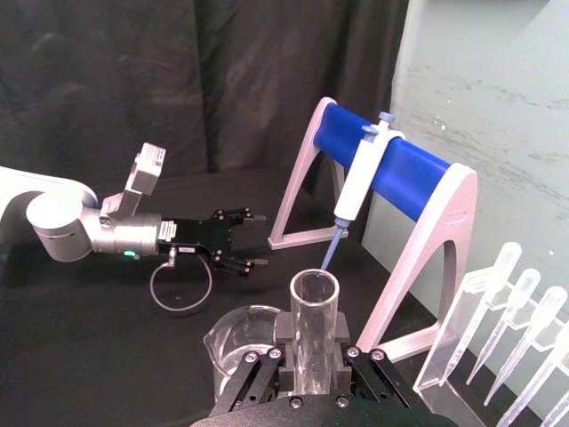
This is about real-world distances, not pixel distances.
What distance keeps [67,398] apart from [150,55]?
0.63 metres

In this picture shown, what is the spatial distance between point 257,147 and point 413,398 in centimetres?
85.8

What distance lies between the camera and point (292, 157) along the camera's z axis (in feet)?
3.20

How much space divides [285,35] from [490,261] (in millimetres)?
686

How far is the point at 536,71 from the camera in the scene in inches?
24.32

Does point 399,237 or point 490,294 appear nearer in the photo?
point 490,294

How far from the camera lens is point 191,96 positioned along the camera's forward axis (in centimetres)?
79.7

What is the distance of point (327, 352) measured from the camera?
5.48 inches

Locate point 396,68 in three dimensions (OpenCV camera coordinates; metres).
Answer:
(0.295, -0.381, 0.908)

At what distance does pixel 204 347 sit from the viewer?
0.46 m

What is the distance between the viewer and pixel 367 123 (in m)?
0.47

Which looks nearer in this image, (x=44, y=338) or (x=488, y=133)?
(x=44, y=338)

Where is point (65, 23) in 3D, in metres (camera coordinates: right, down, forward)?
(-0.409, -0.357, 0.650)

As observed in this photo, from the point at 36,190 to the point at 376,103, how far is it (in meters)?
0.79

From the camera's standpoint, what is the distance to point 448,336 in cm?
37.2

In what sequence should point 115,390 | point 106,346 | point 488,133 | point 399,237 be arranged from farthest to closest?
point 399,237
point 488,133
point 106,346
point 115,390

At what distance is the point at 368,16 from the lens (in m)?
0.81

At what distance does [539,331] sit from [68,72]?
33.28 inches

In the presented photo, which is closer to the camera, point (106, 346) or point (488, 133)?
point (106, 346)

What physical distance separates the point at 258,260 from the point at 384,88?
659 millimetres

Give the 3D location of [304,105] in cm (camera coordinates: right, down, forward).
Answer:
(5.4, -28.1, 90.3)

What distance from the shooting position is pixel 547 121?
0.61 metres

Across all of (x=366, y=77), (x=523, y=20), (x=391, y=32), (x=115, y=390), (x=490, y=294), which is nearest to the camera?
(x=490, y=294)
